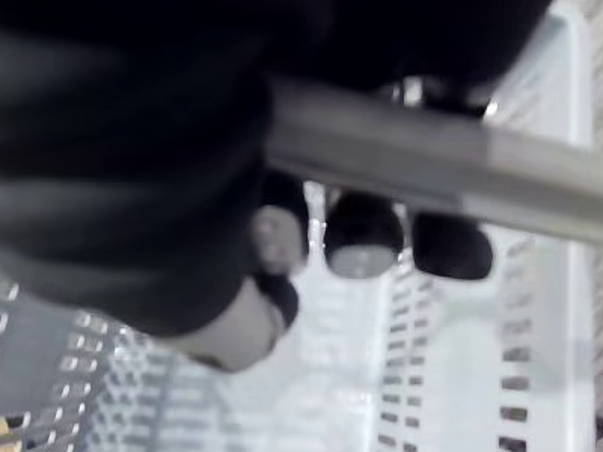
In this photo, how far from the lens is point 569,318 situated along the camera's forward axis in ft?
0.592

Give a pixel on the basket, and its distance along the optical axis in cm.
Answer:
[459,390], 24.2 cm

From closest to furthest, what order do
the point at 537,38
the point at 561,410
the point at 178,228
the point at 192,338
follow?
1. the point at 178,228
2. the point at 192,338
3. the point at 561,410
4. the point at 537,38

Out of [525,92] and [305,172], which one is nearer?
[305,172]

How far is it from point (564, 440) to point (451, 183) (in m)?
0.146

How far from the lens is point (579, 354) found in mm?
176

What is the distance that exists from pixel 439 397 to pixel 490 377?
0.047m

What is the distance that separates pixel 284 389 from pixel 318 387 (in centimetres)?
2.6

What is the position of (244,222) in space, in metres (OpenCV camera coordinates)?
(-0.009, 0.000, 0.069)

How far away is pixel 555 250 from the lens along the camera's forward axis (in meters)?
0.196

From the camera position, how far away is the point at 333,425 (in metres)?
0.326

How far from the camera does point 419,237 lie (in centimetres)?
10.9

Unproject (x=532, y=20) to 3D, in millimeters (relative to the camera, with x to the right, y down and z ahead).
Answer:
(34, -30, 73)

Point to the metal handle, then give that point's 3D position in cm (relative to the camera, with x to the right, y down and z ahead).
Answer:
[520,180], at (3.5, -0.7, 7.6)

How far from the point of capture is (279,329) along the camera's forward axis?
0.103 metres

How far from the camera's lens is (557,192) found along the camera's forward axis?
0.077 metres

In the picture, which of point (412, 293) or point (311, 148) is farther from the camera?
point (412, 293)

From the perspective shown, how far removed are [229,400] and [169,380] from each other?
0.047m

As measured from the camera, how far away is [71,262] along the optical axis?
6.0 cm
